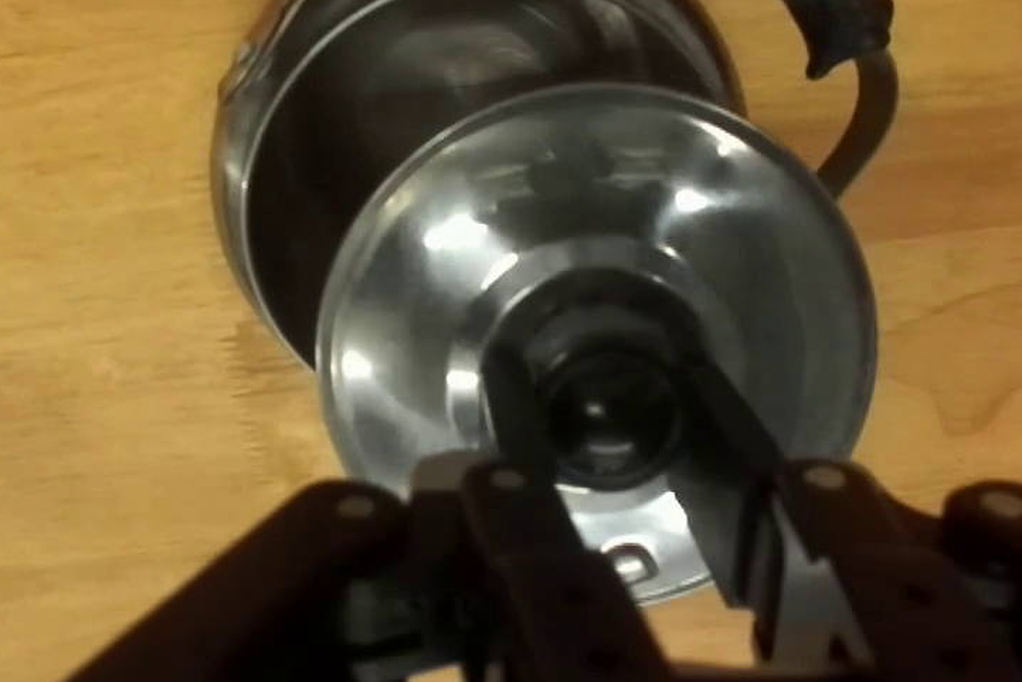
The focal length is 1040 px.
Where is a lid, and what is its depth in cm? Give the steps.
Pixel: (600, 236)
Endpoints: (359, 214), (858, 430)
Size in the image = √((858 - 359)² + (430 - 214)²) = 544 px
Real size ≈ 9.6 cm
Distance = focal length · real size / size in the image = 1040 · 9.6 / 544 = 18.4 cm
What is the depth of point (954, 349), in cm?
30.1
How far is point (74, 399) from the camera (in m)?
0.30
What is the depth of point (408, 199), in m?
0.17
